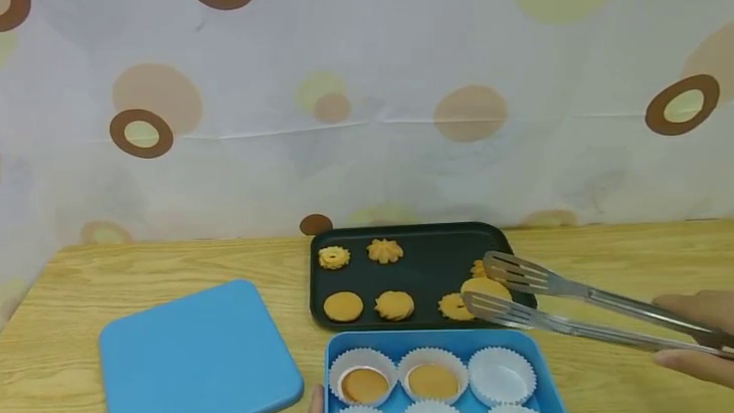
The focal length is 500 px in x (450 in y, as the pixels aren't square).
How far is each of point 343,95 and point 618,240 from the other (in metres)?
0.384

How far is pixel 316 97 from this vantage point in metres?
0.540

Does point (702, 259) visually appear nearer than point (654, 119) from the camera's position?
No

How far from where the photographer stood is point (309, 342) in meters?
0.535

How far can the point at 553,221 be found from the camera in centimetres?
67.7

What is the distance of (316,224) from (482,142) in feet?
0.766

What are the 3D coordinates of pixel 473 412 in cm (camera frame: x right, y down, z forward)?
(8.7, 19.3, 44.9)

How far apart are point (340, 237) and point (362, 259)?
4.8 centimetres

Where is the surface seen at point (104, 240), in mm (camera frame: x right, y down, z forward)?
(-365, 55, 652)

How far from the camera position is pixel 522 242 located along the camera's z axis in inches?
25.15

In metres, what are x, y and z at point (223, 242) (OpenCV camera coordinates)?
(-0.196, 0.055, 0.664)

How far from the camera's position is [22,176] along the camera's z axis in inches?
22.23

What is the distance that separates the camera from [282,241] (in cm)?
66.0

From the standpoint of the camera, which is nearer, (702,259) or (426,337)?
(426,337)

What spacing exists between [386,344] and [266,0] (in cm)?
38.2

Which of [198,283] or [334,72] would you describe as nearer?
[334,72]

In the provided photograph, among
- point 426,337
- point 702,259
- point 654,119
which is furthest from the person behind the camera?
point 702,259

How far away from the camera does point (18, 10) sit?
17.17 inches

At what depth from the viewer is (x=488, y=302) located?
0.435m

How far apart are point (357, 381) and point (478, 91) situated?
0.349 meters

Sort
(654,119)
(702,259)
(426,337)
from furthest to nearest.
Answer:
(702,259)
(654,119)
(426,337)

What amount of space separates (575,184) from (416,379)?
323 millimetres

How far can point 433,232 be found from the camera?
0.660m
